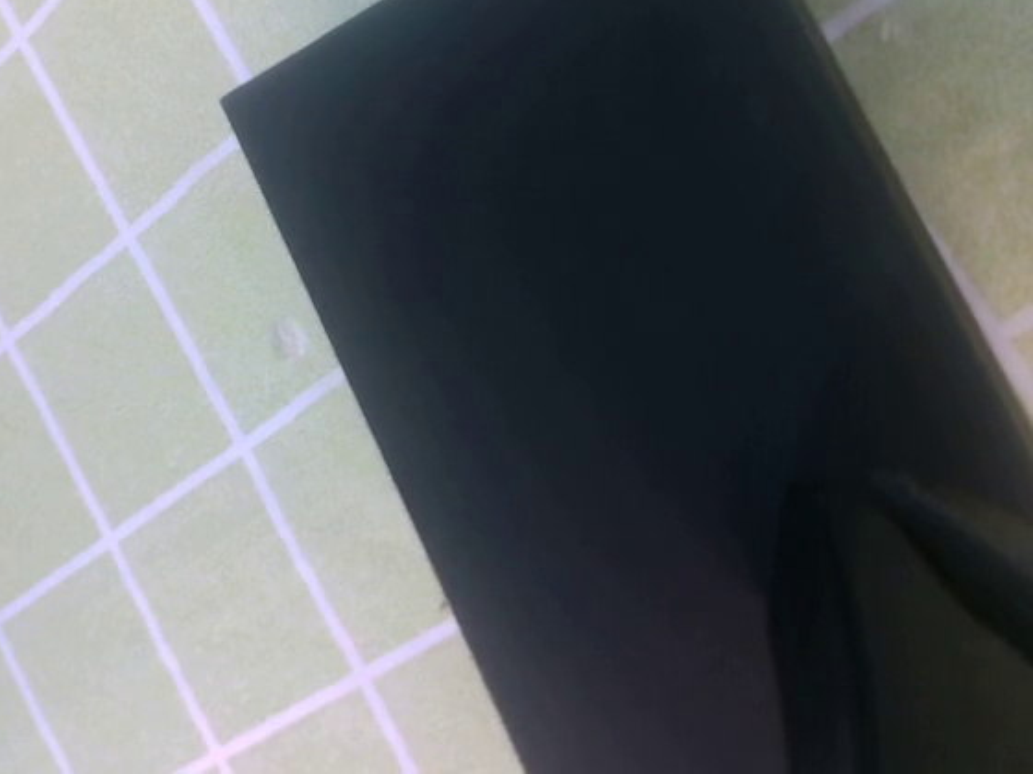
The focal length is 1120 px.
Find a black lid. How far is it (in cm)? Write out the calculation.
Location: (591, 258)
Edges: (393, 472), (912, 212)
Apparent size = sqrt((912 - 393)**2 + (472 - 212)**2) = 580 px
Physical size ~ 7.1 cm
Distance = focal length * physical size / apparent size = 1120 * 7.1 / 580 = 13.7 cm
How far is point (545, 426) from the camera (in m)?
0.142
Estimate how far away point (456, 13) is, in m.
0.144
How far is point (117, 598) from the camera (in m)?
0.227
